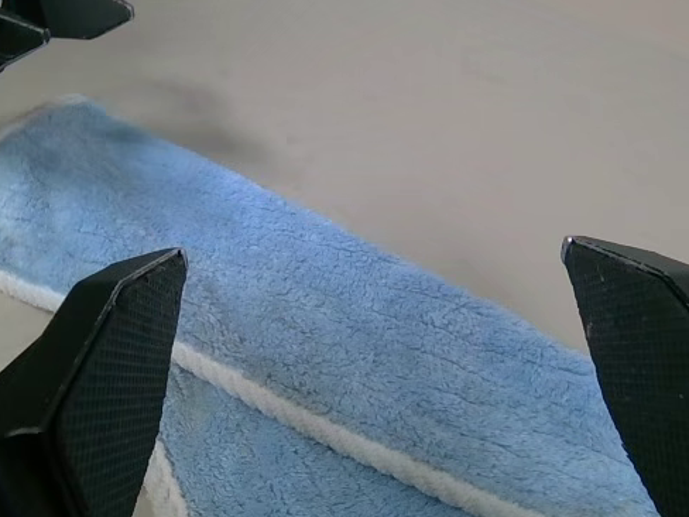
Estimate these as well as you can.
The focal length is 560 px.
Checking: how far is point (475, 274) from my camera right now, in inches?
8.7 inches.
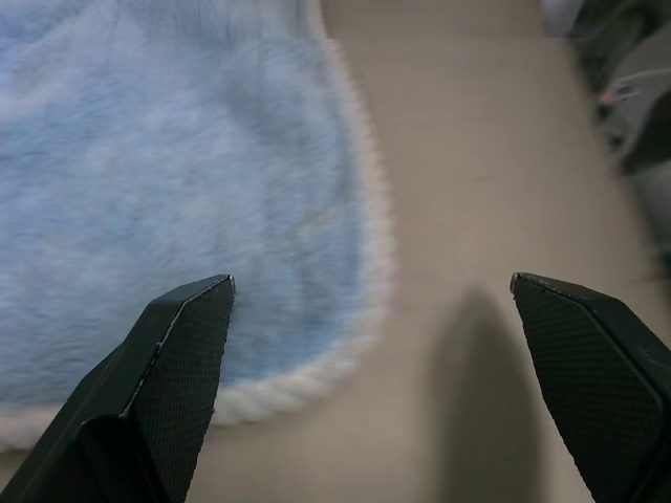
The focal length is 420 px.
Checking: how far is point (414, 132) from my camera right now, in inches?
5.7 inches.
